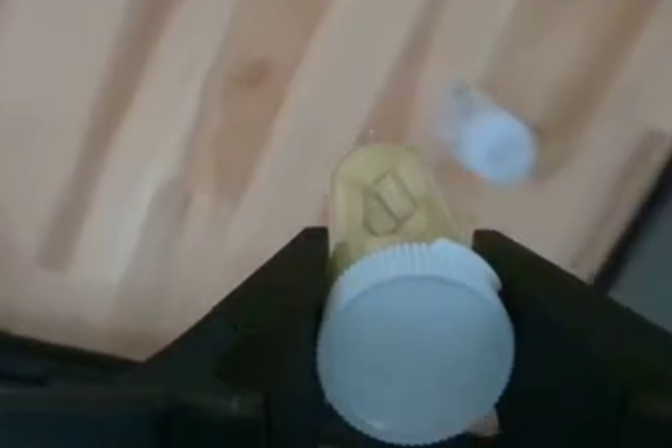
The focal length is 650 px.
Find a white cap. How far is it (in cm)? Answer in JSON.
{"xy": [415, 347], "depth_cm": 8.2}
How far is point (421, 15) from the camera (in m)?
0.328
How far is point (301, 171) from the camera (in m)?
0.346
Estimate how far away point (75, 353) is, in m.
0.351
